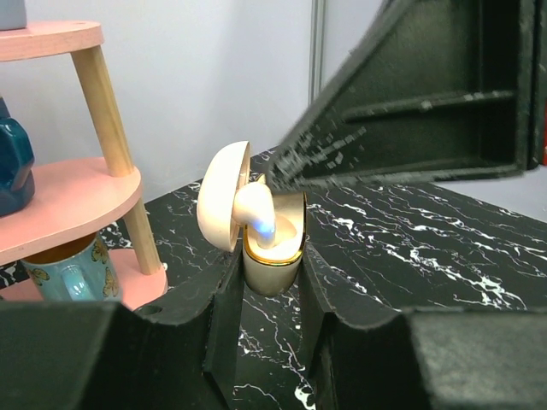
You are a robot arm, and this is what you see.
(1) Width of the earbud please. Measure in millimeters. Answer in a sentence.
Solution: From the image, the width of the earbud is estimated at 14mm.
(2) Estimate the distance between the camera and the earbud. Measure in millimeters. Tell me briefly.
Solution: The earbud has a depth from the camera of 108mm.
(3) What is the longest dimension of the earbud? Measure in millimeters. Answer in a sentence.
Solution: The span of the earbud along its longest direction is 20mm.
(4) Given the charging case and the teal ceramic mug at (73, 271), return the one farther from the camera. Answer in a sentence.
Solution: When the charging case and the teal ceramic mug at (73, 271) are compared by camera distance, the farther is the teal ceramic mug.
